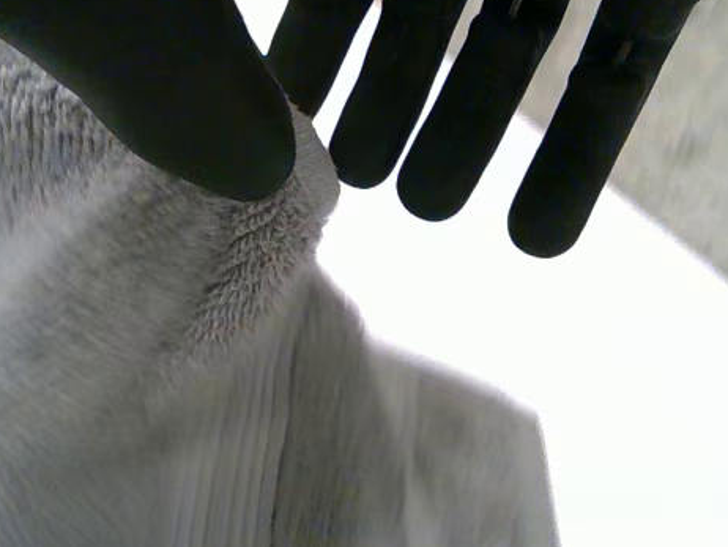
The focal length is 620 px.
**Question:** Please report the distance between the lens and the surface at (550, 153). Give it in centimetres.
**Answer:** roughly 12.2 cm

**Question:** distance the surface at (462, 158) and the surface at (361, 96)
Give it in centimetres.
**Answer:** roughly 2.6 cm

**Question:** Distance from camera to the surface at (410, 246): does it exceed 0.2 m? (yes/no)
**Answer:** yes

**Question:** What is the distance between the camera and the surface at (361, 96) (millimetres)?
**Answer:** roughly 134 mm

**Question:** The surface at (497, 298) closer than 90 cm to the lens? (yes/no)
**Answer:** yes

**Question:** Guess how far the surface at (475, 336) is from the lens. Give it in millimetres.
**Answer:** roughly 333 mm

